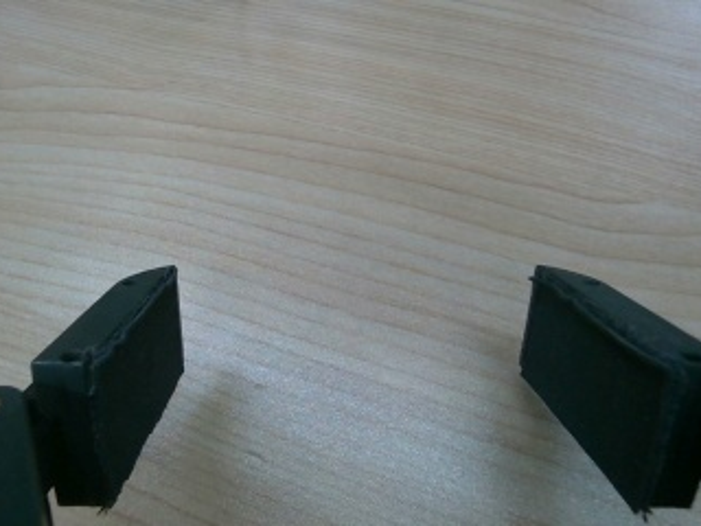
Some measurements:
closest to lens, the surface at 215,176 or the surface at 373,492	surface at 373,492
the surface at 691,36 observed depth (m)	0.174
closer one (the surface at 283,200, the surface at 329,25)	surface at 283,200
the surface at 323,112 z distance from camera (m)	0.159
